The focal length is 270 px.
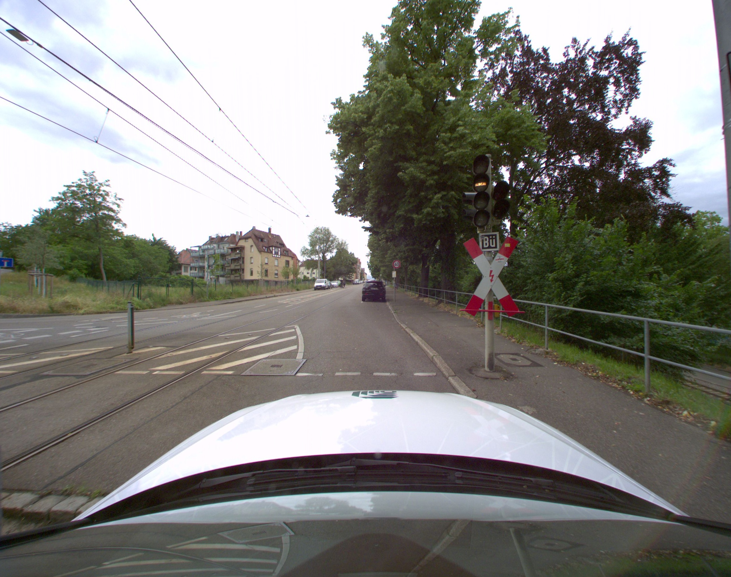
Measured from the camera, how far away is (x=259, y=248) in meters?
70.6

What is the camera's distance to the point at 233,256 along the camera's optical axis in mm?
72299

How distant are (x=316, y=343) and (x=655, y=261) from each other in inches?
809

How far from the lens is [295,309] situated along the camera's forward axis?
14.7 metres

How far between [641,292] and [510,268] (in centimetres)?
353

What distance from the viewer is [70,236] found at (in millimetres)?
35704

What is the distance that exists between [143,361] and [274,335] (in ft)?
9.62

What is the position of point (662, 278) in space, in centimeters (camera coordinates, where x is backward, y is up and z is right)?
(-1653, 50, 1764)

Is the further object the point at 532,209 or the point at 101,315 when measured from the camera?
the point at 101,315

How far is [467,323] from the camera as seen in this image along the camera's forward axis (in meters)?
8.83

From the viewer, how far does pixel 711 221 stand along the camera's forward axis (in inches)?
1390

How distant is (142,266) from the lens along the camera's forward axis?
2178 inches

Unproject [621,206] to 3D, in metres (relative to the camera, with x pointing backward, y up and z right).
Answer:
(-10.87, 3.15, 9.96)

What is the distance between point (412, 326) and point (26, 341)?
10.3 metres

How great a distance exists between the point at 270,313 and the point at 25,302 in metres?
11.4

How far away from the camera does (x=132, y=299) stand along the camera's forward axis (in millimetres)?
15564

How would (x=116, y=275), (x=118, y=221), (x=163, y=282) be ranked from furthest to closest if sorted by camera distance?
1. (x=116, y=275)
2. (x=163, y=282)
3. (x=118, y=221)

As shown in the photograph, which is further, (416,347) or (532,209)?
(532,209)

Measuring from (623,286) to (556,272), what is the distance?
197 centimetres

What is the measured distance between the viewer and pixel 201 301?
19147 millimetres

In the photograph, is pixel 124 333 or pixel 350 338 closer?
pixel 350 338

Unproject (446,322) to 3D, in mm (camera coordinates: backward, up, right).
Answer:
(-9024, -1166, 2512)

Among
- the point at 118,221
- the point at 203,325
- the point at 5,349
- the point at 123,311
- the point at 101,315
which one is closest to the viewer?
the point at 5,349
